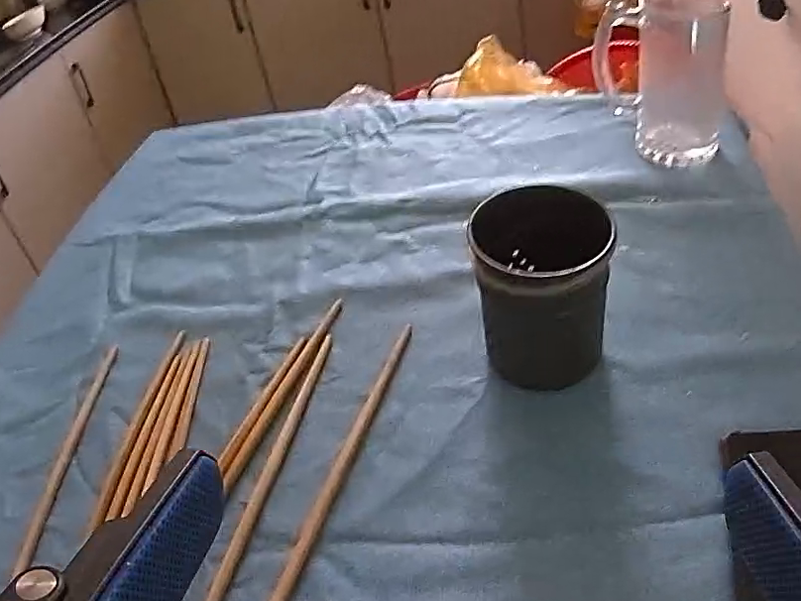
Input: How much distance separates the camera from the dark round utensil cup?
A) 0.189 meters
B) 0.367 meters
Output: B)
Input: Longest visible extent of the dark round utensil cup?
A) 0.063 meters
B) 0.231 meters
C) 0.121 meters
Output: C)
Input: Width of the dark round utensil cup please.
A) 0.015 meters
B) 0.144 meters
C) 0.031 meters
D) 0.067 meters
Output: D)
